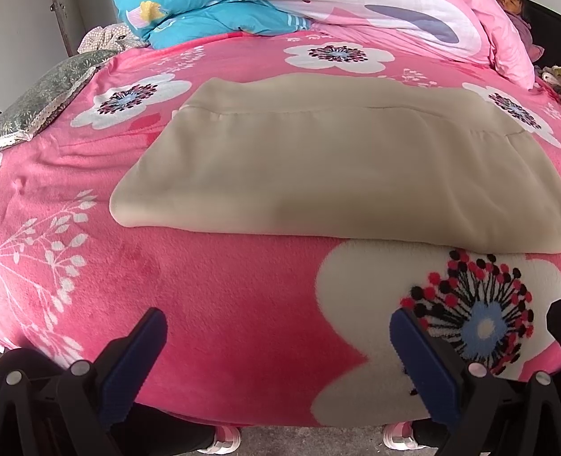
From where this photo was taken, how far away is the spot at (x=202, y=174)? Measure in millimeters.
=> 227 millimeters or so.
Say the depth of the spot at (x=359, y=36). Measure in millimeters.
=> I'd estimate 596 millimeters.
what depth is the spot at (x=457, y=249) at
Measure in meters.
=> Roughly 0.188 meters from the viewpoint.
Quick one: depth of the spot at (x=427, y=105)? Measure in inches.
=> Maybe 10.2 inches.
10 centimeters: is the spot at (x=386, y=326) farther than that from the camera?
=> Yes.
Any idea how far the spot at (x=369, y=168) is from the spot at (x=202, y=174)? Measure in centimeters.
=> Around 13.9 centimeters, point to point.
